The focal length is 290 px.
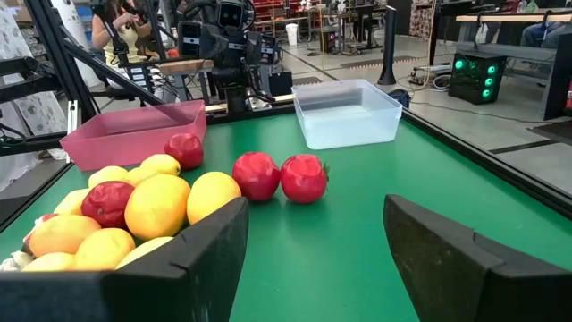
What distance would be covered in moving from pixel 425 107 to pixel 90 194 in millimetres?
3569

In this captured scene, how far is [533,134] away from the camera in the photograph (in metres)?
2.553

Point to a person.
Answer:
(121,22)

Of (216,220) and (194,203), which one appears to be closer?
(216,220)

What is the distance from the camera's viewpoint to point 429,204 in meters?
0.396

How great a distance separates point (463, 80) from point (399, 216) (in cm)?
390.2

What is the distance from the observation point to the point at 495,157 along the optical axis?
1.511ft

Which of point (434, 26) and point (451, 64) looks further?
point (451, 64)

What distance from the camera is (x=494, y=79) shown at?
3055 millimetres

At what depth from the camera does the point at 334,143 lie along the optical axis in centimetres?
56.6

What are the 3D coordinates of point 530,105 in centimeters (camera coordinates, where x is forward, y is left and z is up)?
(311.0, -263.7, 58.4)

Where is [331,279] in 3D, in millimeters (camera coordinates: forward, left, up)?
(303, -49, -123)

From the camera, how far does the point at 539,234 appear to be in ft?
1.086

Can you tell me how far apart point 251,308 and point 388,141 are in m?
0.415

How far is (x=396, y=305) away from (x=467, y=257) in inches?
9.62

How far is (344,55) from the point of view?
5.031 metres

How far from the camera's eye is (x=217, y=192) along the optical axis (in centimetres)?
35.5

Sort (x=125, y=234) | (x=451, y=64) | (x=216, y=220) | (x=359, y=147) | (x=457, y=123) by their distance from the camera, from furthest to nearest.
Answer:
(x=451, y=64)
(x=457, y=123)
(x=359, y=147)
(x=125, y=234)
(x=216, y=220)
